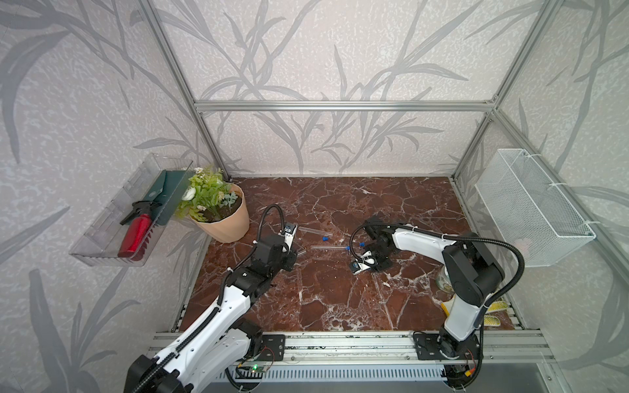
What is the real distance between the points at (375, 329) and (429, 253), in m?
0.377
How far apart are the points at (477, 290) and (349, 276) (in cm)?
49.0
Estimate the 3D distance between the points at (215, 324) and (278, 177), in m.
0.843
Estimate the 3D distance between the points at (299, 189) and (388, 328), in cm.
70.5
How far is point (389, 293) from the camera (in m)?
0.861
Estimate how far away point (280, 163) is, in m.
1.211
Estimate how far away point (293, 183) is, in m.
1.203
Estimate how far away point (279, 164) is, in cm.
122.1
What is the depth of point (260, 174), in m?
1.265
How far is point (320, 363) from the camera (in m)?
0.732
